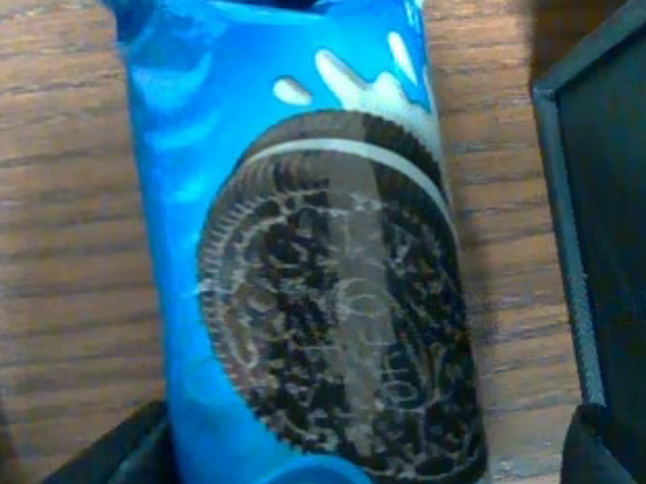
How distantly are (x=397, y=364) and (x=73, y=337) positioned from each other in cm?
6.3

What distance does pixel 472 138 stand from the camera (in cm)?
12.1

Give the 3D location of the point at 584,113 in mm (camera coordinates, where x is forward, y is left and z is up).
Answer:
(107, -43, 21)

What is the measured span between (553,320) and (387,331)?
0.055 meters

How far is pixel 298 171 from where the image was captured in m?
0.077

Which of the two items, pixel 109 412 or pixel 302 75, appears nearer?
pixel 302 75

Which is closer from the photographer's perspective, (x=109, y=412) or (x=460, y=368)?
(x=460, y=368)

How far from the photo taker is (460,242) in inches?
4.72

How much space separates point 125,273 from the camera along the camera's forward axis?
0.117 m

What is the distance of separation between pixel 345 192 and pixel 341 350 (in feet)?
0.059

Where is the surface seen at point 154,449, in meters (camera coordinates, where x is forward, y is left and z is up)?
(0.085, 0.020, -0.025)

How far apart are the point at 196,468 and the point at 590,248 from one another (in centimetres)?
7.3

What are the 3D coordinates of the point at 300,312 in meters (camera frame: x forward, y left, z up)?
(0.076, 0.002, -0.008)

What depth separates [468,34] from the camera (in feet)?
0.400

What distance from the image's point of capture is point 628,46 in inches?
3.61

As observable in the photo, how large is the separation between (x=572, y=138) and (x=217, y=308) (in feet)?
0.232

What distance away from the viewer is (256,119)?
0.254ft

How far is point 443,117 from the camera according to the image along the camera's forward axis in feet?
0.396

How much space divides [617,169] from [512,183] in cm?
2.3

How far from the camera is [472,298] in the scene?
119 millimetres

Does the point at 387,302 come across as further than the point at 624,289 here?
No
